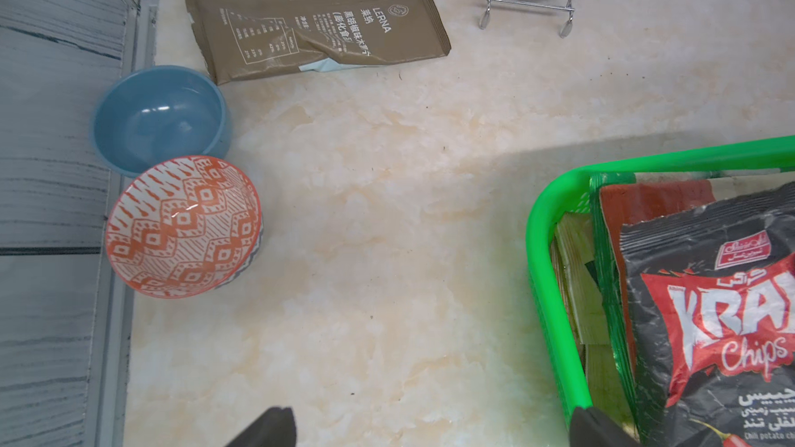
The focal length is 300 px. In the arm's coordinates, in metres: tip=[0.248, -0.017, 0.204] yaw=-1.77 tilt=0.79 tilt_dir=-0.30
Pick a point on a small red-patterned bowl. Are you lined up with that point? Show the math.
Small red-patterned bowl: at (183, 226)
Spot straight below the gripper: (403, 371)
Gap right in the image ≈ -0.205 m
Gap up in the image ≈ 0.119 m
Image right, in the arm's axes = (cos(yaw), sin(yaw)) = (cos(-1.77), sin(-1.77)) = (-0.198, -0.980)
Image up, in the arm's axes = (-sin(yaw), cos(yaw)) = (0.980, -0.198)
Move = gap right × image right + gap up × image up = -0.205 × (-0.198, -0.980) + 0.119 × (0.980, -0.198) = (0.157, 0.177) m
New position = tip + move = (0.248, -0.017) + (0.157, 0.177) = (0.405, 0.160) m
Length of the move = √(0.157² + 0.177²) = 0.237 m
Lined up (within 0.02 m)? 0.237 ≥ 0.02, so no
